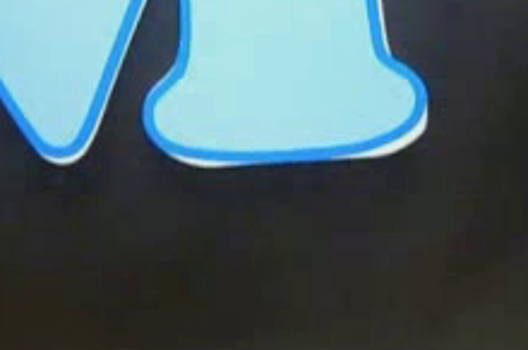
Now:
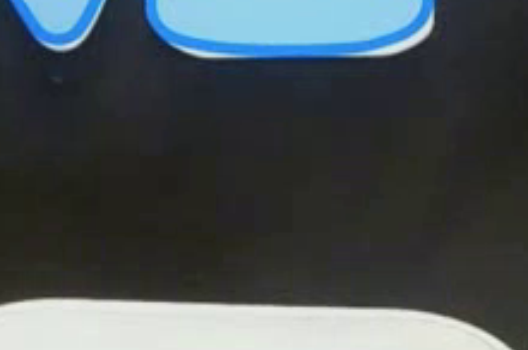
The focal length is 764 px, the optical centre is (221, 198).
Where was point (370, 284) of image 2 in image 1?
out of view
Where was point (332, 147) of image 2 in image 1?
[333, 241]
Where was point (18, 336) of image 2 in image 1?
out of view
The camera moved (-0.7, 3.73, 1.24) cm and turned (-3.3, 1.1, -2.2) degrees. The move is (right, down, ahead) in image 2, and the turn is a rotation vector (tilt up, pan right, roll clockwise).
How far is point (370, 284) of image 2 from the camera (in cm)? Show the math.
Same point in image 1: out of view, so can't triangulate
Depth by eye ~ 45.8 cm
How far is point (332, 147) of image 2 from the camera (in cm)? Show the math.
Same point in image 1: (333, 241)
Lens distortion: too large to triangulate
Depth by eye ~ 41.9 cm
